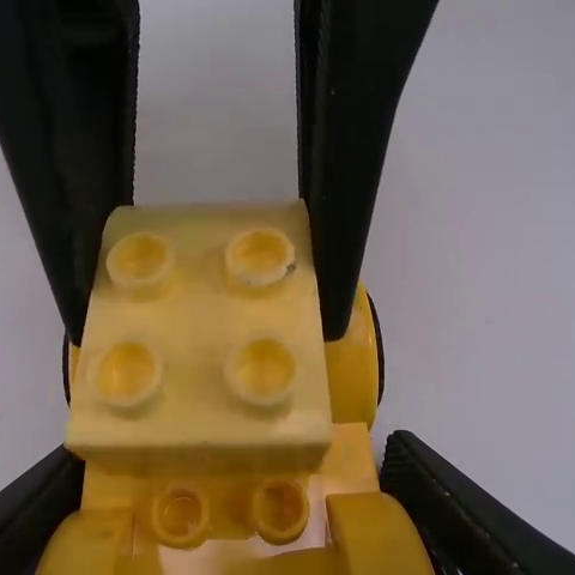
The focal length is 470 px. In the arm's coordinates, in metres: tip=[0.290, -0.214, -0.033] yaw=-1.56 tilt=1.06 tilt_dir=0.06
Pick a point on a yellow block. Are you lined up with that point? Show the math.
Yellow block: pixel (200, 377)
Spot straight below the gripper: (239, 461)
Gap right in the image ≈ -0.002 m
Gap up in the image ≈ 0.002 m
Image right, in the arm's axes = (cos(yaw), sin(yaw)) = (cos(-1.56), sin(-1.56)) = (0.011, -1.000)
Image up, in the arm's axes = (-sin(yaw), cos(yaw)) = (1.000, 0.011)
Move = gap right * image right + gap up * image up = -0.002 * (0.011, -1.000) + 0.002 * (1.000, 0.011) = (0.002, 0.002) m
New position = tip + move = (0.290, -0.214) + (0.002, 0.002) = (0.292, -0.212) m
Length of the move = sqrt(0.002^2 + 0.002^2) = 0.003 m
Lined up (within 0.02 m)? 0.003 < 0.02, so yes
